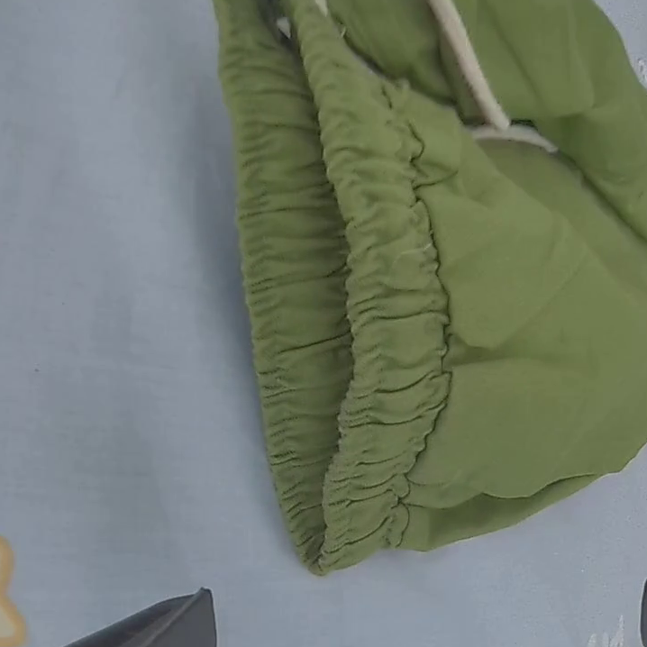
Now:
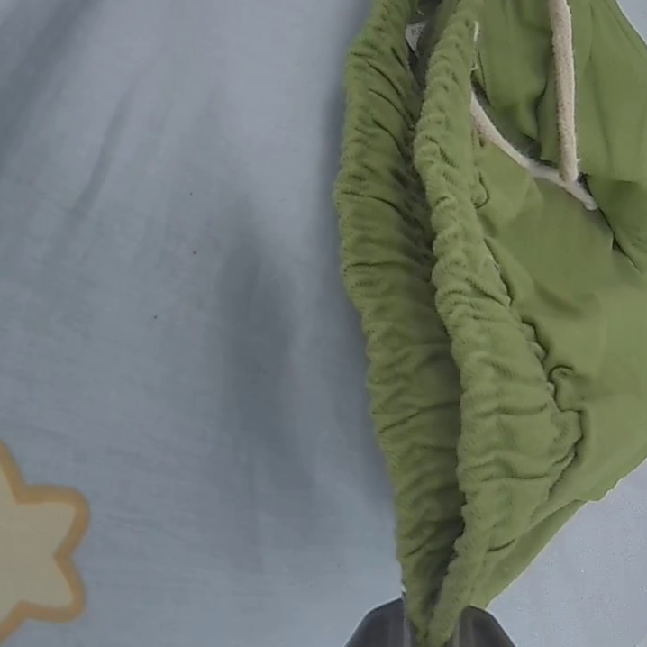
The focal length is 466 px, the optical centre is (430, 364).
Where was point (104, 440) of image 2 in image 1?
[14, 487]
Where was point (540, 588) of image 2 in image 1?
[548, 554]
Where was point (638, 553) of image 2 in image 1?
out of view
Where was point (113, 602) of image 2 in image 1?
[52, 626]
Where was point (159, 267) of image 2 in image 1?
[32, 324]
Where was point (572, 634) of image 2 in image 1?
[603, 597]
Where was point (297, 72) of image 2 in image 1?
[141, 100]
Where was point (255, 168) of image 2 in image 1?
[110, 207]
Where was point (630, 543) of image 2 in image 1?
out of view
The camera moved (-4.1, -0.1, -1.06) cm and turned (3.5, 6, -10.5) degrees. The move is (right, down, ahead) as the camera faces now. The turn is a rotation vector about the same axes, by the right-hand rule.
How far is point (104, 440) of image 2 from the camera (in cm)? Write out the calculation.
In image 1: (14, 487)
Lens distortion: too large to triangulate
Estimated depth ≈ 8.0 cm
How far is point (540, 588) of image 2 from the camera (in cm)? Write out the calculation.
In image 1: (548, 554)
Lens distortion: too large to triangulate
Estimated depth ≈ 22.3 cm
